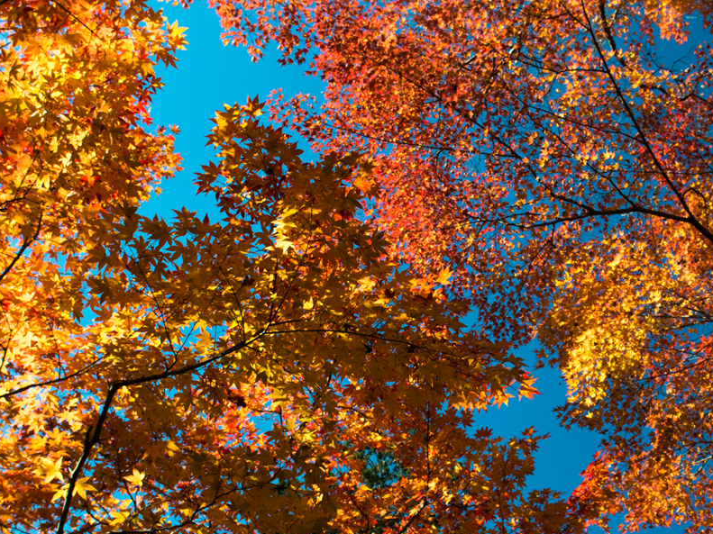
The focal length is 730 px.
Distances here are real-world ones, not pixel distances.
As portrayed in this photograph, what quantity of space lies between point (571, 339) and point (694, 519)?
268 centimetres

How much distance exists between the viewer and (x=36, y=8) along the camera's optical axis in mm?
4978

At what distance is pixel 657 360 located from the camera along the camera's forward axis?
315 inches

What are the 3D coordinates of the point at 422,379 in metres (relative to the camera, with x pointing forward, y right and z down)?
(3.90, 0.39, 0.63)

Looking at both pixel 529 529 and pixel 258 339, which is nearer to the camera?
pixel 258 339

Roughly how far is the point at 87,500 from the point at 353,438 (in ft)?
5.38

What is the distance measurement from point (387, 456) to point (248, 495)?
63.3 inches

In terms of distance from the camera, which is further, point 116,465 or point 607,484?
point 607,484

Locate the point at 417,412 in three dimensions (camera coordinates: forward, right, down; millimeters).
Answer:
(4243, 397, 884)

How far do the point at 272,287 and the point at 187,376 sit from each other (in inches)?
27.9

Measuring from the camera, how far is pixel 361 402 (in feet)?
13.8

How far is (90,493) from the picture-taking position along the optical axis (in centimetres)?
462

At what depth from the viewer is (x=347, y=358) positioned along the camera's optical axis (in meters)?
3.84

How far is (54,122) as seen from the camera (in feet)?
15.5

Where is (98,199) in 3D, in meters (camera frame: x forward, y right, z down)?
(4.60, -1.41, -0.35)

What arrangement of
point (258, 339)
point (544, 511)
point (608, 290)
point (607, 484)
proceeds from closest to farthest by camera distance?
point (258, 339) < point (544, 511) < point (607, 484) < point (608, 290)

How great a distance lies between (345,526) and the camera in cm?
491

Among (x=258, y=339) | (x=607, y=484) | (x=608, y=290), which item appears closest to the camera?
(x=258, y=339)

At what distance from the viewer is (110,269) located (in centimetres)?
391

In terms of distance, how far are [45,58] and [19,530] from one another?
317cm

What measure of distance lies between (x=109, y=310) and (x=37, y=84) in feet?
4.59

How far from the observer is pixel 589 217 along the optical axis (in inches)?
278
